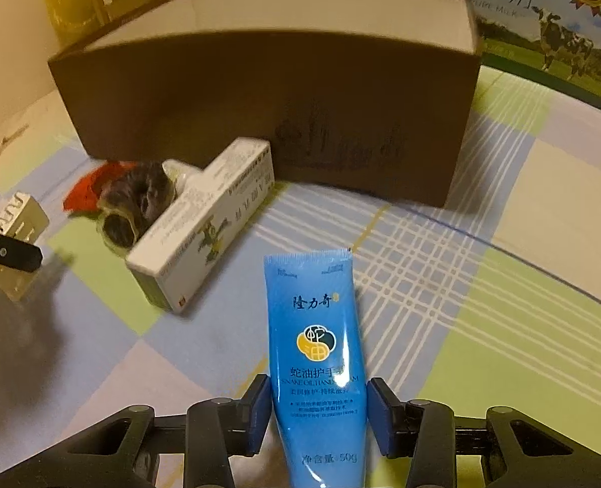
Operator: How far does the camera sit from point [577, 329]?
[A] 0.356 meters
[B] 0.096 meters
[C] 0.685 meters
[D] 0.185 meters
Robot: [D] 0.185 meters
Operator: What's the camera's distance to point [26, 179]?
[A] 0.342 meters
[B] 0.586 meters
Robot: [A] 0.342 meters
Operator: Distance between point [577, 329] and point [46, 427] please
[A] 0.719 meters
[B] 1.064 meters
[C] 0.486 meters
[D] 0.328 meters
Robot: [D] 0.328 meters
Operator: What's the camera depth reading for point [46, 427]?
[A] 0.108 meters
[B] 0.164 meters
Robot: [B] 0.164 meters
